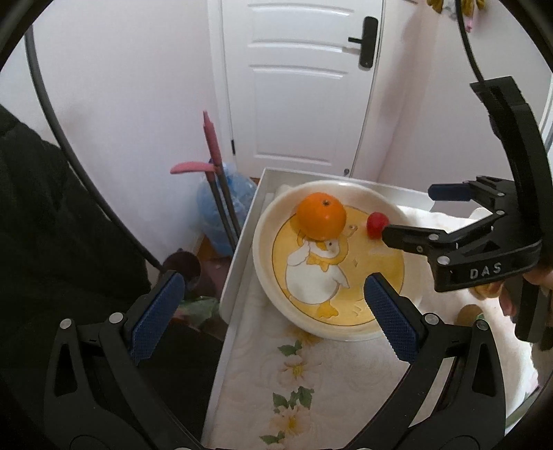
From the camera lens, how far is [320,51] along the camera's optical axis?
2.520 ft

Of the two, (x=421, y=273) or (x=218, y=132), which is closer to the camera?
(x=421, y=273)

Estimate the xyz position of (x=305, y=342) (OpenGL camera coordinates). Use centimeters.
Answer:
(2.8, -12.4, -17.3)

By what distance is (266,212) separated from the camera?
0.763 ft

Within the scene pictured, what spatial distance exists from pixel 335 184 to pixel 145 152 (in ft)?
2.02

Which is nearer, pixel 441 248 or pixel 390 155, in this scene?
pixel 441 248

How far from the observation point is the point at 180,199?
868mm

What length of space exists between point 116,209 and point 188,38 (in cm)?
71.7

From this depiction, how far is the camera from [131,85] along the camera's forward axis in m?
0.43

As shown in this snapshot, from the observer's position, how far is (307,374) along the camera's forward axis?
0.497ft

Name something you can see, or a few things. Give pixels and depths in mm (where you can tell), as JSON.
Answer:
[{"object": "white tray", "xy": [241, 242], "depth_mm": 205}, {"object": "floral cloth", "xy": [304, 374], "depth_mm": 152}, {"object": "brown fruit", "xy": [468, 312]}, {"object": "bowl", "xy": [266, 221], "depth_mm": 229}]

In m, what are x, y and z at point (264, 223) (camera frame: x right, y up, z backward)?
(-0.012, -0.012, -0.224)

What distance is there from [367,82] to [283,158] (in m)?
0.68

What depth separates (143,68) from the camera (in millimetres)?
452

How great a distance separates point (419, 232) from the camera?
12.2cm

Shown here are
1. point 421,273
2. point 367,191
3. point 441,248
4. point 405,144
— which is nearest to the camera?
point 441,248

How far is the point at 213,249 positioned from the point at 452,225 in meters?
1.00

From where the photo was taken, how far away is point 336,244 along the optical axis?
0.24 meters
